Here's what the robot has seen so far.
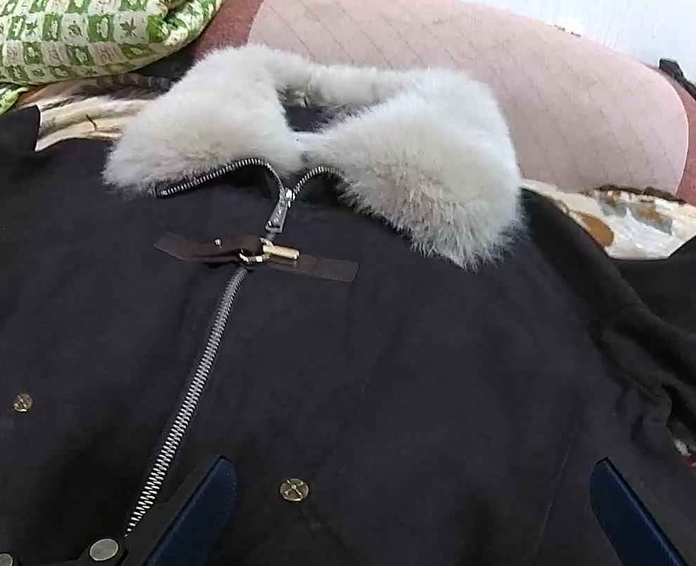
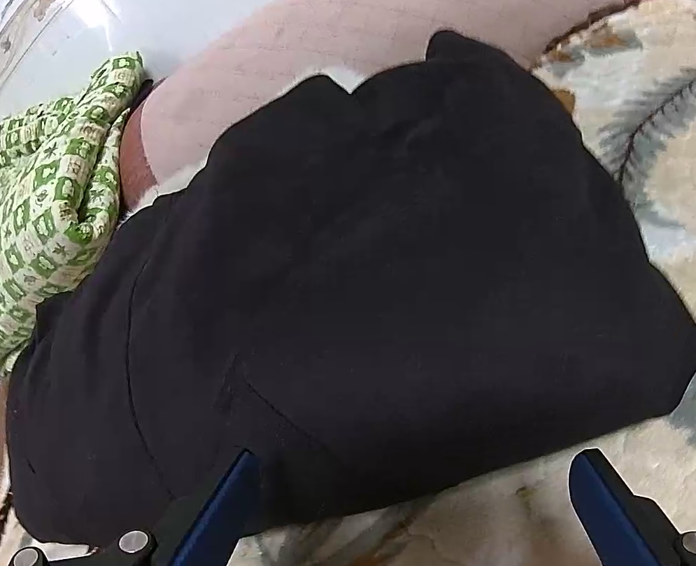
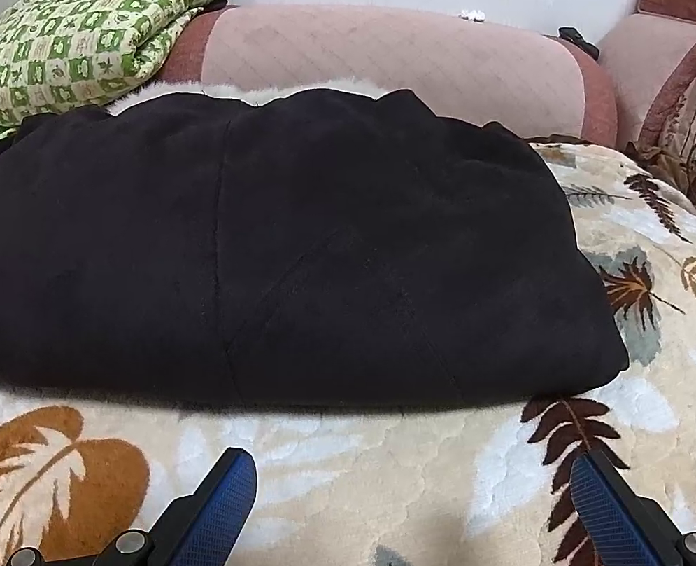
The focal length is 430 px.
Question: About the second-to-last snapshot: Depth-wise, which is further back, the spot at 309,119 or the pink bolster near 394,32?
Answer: The pink bolster near 394,32

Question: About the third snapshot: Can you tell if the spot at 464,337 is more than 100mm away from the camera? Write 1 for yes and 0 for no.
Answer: 1

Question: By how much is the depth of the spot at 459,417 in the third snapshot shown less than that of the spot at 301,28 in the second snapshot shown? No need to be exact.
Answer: 242mm

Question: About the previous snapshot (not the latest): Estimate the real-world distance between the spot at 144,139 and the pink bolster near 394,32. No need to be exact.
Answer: Around 345mm

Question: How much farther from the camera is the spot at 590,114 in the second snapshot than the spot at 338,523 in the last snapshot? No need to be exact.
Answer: 130mm

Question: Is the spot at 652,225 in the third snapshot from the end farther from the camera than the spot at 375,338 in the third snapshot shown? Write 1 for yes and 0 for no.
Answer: 1

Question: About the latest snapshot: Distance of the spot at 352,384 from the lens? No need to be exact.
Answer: Around 174mm

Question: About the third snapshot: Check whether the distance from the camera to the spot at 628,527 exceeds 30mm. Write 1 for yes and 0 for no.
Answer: 1

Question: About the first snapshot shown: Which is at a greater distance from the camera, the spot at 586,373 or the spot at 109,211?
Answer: The spot at 109,211

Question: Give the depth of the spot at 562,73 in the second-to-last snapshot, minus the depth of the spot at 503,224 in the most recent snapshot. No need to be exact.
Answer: 137mm

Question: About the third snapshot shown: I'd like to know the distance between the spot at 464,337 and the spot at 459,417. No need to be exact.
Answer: Around 47mm

